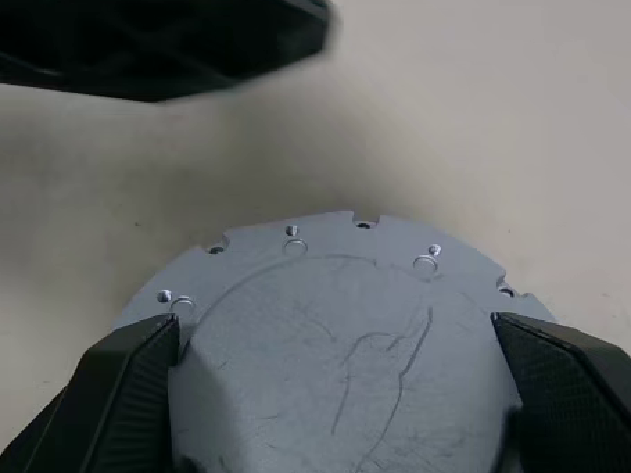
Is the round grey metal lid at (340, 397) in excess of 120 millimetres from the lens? No
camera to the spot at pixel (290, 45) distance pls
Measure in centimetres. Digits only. 8.7
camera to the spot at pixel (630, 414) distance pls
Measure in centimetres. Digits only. 6.5
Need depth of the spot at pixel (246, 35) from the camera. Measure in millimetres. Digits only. 83
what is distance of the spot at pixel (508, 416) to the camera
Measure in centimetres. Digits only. 8.6
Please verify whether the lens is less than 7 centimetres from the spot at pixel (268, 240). No
